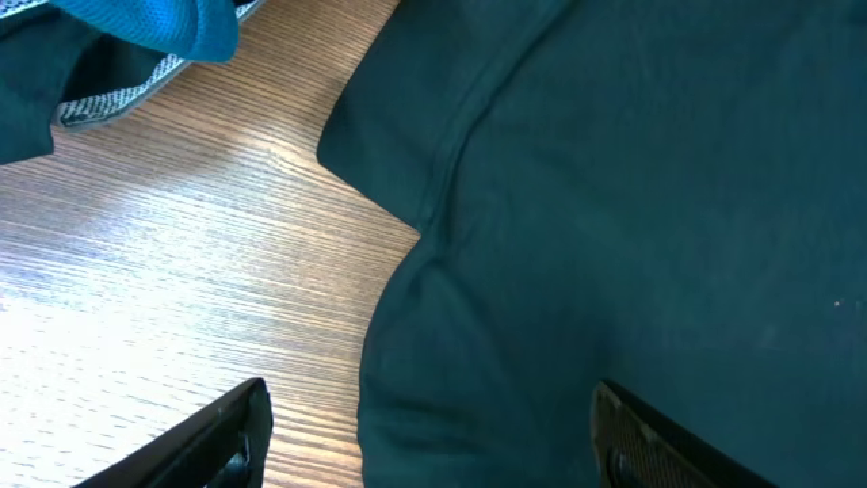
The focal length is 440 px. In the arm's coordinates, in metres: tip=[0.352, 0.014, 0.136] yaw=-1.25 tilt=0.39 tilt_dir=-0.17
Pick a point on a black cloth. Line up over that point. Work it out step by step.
Black cloth: at (610, 144)
Where the gripper would land: (381, 275)
Offset right in the image ≈ 0.133 m
Offset up in the image ≈ 0.075 m
Image right, in the arm's axes = (cos(yaw), sin(yaw)) = (cos(-1.25), sin(-1.25)) = (0.315, -0.949)
Image up, in the arm's axes = (-sin(yaw), cos(yaw)) = (0.949, 0.315)
Move = offset right × image right + offset up × image up = 0.133 × (0.315, -0.949) + 0.075 × (0.949, 0.315) = (0.113, -0.103) m
New position = tip + move = (0.352, 0.014) + (0.113, -0.103) = (0.465, -0.089) m
Length of the move = √(0.113² + (-0.103)²) = 0.153 m
Lined up to begin with (within 0.02 m)? 0.153 ≥ 0.02, so no
